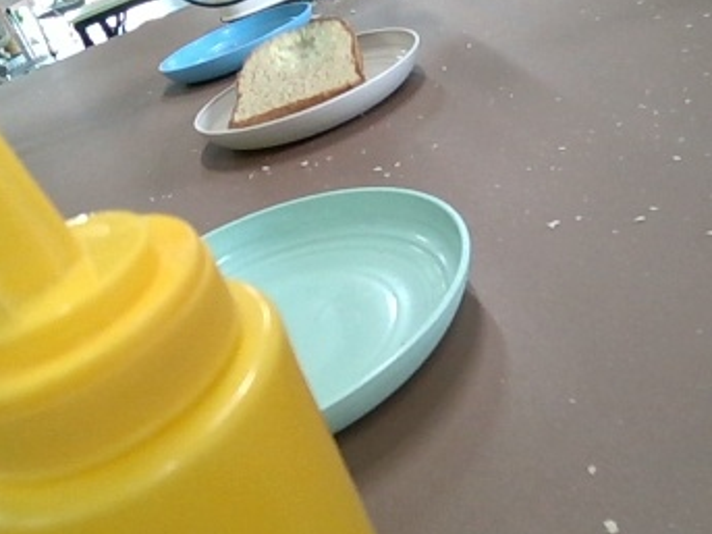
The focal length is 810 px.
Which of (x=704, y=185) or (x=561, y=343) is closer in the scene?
(x=561, y=343)

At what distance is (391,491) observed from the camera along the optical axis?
0.860 feet

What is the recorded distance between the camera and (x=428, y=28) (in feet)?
2.542

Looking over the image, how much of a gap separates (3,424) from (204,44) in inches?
39.75

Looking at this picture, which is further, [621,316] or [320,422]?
[621,316]

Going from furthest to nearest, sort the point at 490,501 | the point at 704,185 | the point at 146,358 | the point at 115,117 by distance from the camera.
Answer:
the point at 115,117 → the point at 704,185 → the point at 490,501 → the point at 146,358

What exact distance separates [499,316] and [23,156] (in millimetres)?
764

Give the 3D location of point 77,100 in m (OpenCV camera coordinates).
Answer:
(-0.394, -0.235, 1.127)

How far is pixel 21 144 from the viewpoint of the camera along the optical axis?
3.270 ft

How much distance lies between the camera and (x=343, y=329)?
348 millimetres

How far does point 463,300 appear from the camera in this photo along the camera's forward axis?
1.137ft

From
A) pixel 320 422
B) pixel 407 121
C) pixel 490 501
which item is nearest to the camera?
pixel 320 422

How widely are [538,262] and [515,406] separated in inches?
3.60

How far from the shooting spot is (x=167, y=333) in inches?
3.48

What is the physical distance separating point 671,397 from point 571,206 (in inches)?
5.69

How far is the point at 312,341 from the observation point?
1.140ft

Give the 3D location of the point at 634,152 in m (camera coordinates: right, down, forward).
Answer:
(0.140, -0.058, 0.409)

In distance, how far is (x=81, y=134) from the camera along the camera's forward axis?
931mm

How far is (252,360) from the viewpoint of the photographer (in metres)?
0.097

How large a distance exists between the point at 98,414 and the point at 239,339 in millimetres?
20

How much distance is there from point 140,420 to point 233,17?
1.156 metres

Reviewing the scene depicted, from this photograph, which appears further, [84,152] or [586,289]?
[84,152]

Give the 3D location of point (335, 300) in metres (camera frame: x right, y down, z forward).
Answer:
(-0.010, 0.015, 0.373)
